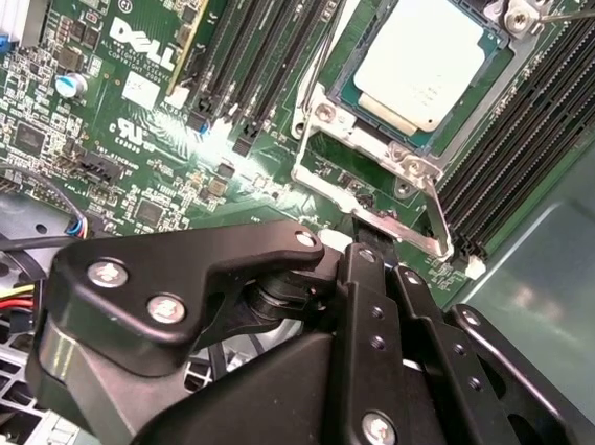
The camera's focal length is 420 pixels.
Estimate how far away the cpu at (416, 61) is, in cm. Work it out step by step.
True span: about 4.2 cm
Opposite edges: (376, 36), (464, 92)
Span in pixels = sqrt((464 - 376)^2 + (92 - 36)^2) = 104 px
Distance = focal length * true span / span in pixels = 420 * 4.2 / 104 = 17.0 cm
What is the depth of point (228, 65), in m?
0.167
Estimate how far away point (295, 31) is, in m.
0.163
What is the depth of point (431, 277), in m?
0.225
